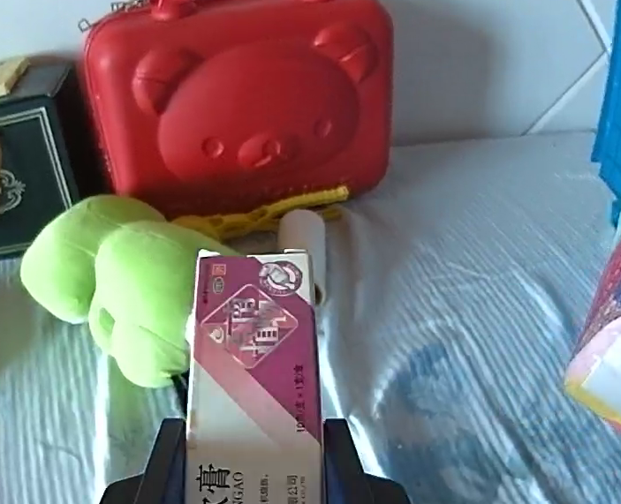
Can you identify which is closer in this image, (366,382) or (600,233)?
(366,382)

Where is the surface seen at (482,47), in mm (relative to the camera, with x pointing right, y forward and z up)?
(243, 696, 286)

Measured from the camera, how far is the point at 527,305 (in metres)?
0.493

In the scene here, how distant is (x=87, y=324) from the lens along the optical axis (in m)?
0.471

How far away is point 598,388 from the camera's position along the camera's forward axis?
12.2 cm

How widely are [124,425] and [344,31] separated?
389mm

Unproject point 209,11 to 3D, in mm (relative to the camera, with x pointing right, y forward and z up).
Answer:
(-85, 446, 216)

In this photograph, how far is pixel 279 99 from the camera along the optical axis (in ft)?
1.569

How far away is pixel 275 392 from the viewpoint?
4.49 inches

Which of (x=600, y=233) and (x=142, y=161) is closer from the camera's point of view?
(x=142, y=161)

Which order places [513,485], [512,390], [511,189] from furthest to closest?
[511,189]
[512,390]
[513,485]

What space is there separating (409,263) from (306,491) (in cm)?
44.8

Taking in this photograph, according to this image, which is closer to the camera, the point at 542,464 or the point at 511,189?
the point at 542,464

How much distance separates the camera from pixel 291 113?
49.0 cm

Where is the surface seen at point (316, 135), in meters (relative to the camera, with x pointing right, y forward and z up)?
(0.007, 0.515, 0.112)

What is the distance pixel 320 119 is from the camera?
506 mm

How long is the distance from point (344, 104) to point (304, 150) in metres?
0.060

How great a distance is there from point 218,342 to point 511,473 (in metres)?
0.324

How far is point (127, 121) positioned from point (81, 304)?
0.169 meters

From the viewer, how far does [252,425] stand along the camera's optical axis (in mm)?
109

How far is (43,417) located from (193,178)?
257 mm

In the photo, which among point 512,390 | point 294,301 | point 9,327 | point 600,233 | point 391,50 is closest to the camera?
point 294,301

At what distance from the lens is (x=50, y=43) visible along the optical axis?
540 mm
